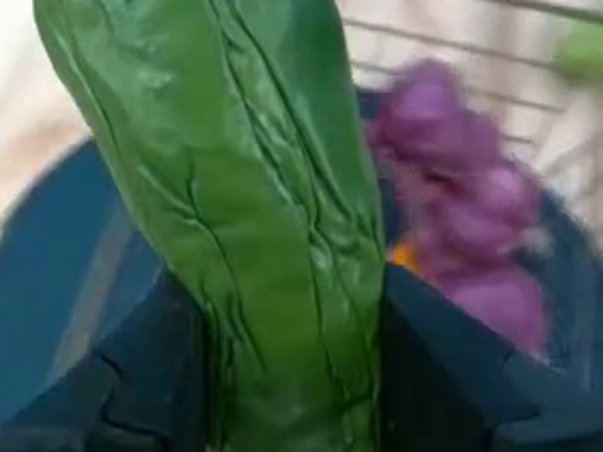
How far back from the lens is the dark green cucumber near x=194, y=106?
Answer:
80 millimetres.
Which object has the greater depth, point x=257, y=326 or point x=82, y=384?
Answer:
Point x=257, y=326.
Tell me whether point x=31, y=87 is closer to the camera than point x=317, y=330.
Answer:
No.
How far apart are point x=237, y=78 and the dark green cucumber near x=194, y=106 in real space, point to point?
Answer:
6 millimetres.
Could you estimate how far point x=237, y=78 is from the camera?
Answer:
81 millimetres.
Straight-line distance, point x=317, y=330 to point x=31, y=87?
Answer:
407 millimetres.
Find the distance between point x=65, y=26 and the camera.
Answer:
81 millimetres.
